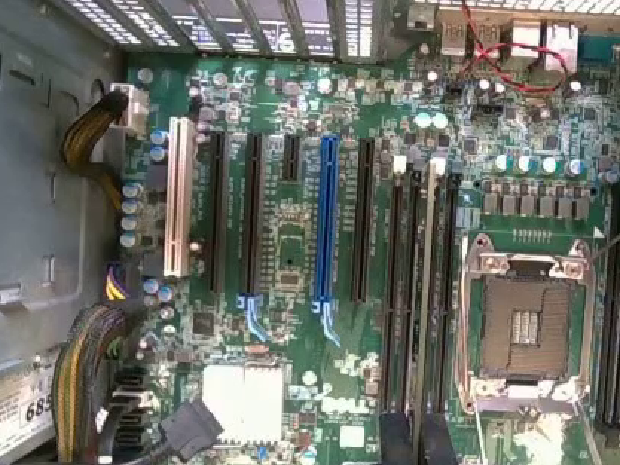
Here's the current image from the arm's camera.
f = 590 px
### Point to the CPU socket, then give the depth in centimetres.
<528, 317>, 31.8 cm

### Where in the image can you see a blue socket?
<326, 220>

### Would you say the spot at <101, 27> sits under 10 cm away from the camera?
No

